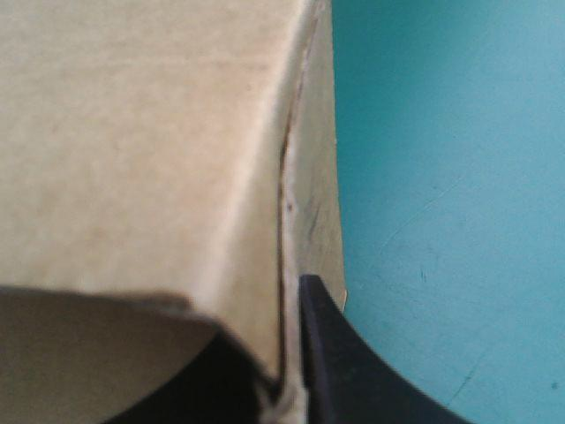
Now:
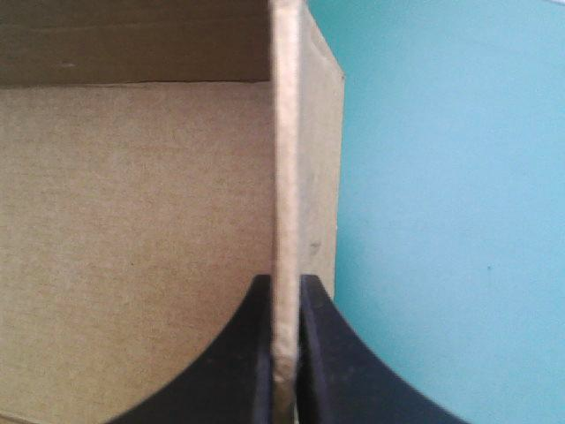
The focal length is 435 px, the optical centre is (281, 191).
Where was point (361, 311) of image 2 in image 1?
[455, 148]
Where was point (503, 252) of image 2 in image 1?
out of view
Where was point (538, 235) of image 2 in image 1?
out of view
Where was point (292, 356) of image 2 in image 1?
moved
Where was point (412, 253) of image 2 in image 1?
[513, 93]
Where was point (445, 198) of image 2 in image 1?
[547, 44]
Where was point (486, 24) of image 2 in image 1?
out of view
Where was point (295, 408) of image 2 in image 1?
on the gripper
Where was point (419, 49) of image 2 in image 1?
out of view
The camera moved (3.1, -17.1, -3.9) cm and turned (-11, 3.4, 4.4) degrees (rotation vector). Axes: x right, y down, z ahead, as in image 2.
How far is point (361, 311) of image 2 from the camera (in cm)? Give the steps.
In image 1: (455, 148)
Lens distortion: small
Without the rotation = (455, 148) rotated by (11, -3.4, -4.4) degrees = (425, 50)
Shift in y = 50 − 311 = -261 px
Pixels from centre = 50 − 191 = -141 px
Depth = (focal length × move down − pixels from centre × move ahead) ÷ shift = (435 × (-17.1) − (-141) × (-3.9)) ÷ (-261) = (-7438.5 − 549.9) ÷ (-261) = -7988.4 ÷ (-261) = 30.6 cm
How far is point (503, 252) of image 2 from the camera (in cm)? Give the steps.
In image 1: out of view, so can't triangulate
Estimated depth ≈ 30.1 cm
